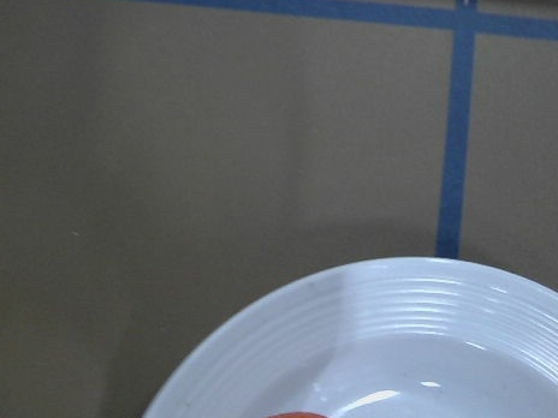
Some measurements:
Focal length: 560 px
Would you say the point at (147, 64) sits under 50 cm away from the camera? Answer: yep
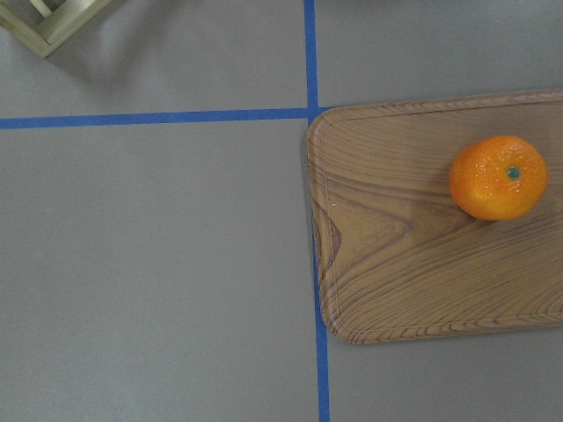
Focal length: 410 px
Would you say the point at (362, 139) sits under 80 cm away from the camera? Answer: yep
